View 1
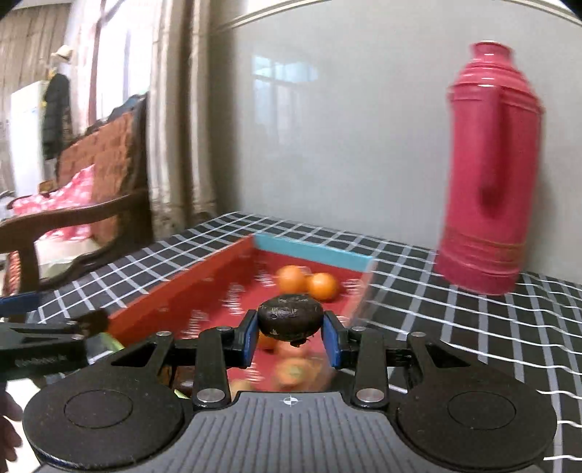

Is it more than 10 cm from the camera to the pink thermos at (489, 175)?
Yes

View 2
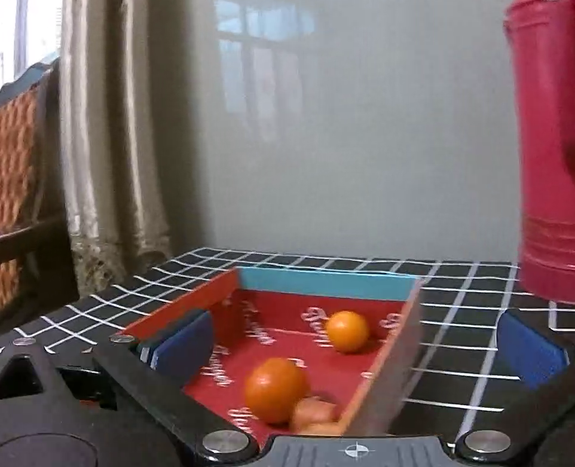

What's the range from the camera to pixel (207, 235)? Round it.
77 cm

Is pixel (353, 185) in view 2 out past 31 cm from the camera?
Yes

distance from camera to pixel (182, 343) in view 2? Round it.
11 cm

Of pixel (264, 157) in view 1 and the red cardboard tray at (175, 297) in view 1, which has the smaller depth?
The red cardboard tray at (175, 297) in view 1

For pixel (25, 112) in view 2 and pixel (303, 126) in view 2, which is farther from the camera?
Pixel (25, 112) in view 2

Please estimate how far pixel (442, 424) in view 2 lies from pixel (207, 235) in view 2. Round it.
59 cm

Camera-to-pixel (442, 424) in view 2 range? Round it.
23 cm

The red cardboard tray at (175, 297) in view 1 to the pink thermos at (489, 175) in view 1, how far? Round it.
37 cm

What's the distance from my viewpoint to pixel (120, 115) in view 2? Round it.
69 cm

